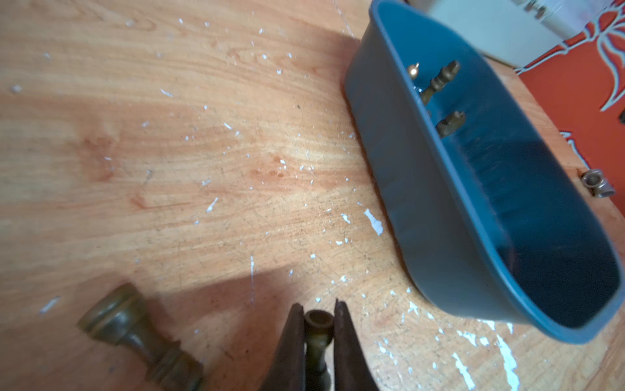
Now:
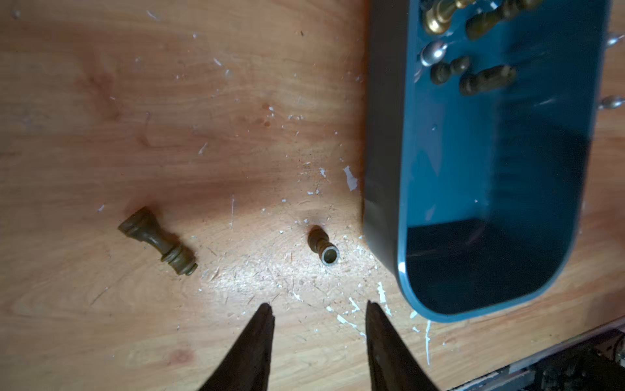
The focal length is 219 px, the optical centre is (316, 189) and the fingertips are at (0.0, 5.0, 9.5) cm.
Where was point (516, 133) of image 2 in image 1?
[488, 161]
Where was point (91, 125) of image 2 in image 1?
[70, 188]
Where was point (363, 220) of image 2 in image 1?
[406, 265]
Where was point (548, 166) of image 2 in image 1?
[532, 171]
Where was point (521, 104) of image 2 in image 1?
[478, 141]
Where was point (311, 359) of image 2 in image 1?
out of view
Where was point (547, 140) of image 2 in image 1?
[516, 154]
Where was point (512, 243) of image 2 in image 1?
[553, 253]
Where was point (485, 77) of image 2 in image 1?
[444, 123]
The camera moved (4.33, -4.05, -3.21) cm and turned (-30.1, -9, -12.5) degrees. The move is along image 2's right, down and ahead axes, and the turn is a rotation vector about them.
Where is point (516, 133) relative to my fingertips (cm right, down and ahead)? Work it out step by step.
Same point in image 1: (488, 161)
Lens distortion: small
Without the rotation = (488, 161) rotated by (30.1, 9, 12.5) degrees = (617, 69)
Disparity in x = 617 − 516 = 101 px
Pixels from centre = 617 − 316 = 301 px
Depth = (focal length × move right − pixels from centre × move ahead) / disparity = (219 × 4.33 − 301 × (-3.21)) / 101 = (948.27 − (-966.21)) / 101 = 1914.48 / 101 = 19.0 cm
Right of the camera ≈ 17.4 cm
Down from the camera ≈ -4.5 cm
From the fingertips = (right, down, depth) − fingertips = (17.4, -4.5, 19.0) − (0.0, 5.0, 9.5) = (17.4, -9.5, 9.5) cm
Is that point where the fingertips would close? no
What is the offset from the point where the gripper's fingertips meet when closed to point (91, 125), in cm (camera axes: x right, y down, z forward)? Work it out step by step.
Same point in image 1: (70, 188)
Lens distortion: small
Without the rotation = (70, 188) rotated by (30.1, 9, 12.5) degrees = (114, 15)
Disparity in y = 15 − 125 = -110 px
Pixels from centre = 15 − 189 = -174 px
Depth = (focal length × move down − pixels from centre × move ahead) / disparity = (219 × (-4.05) − (-174) × (-3.21)) / (-110) = (-886.95 − 558.54) / (-110) = -1445.49 / (-110) = 13.1 cm
Right of the camera ≈ -13.5 cm
Down from the camera ≈ -3.6 cm
From the fingertips = (right, down, depth) − fingertips = (-13.5, -3.6, 13.1) − (0.0, 5.0, 9.5) = (-13.5, -8.6, 3.6) cm
Is that point where the fingertips would close? no
